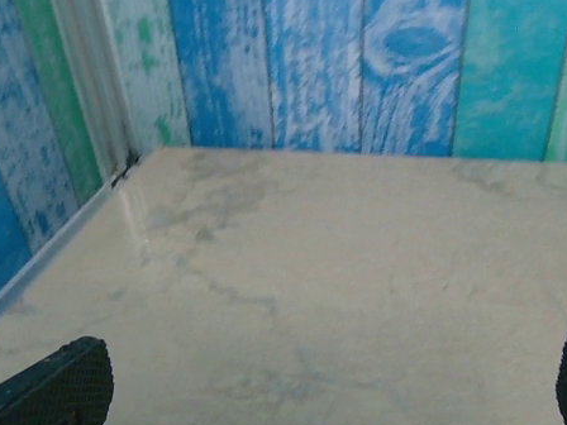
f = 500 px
The surface at column 405, row 39 sits 457 millimeters from the camera.
A string stretched from the surface at column 303, row 4 to the surface at column 271, row 89 would measure 92 millimeters.
Between the surface at column 56, row 383 and the surface at column 71, row 124, the distance is 485 millimeters.
Looking at the surface at column 71, row 124 and the surface at column 56, row 383, what sits nearer the lens is the surface at column 56, row 383.
Between the surface at column 303, row 4 and the surface at column 176, row 124, the one more in the foreground is the surface at column 303, row 4.
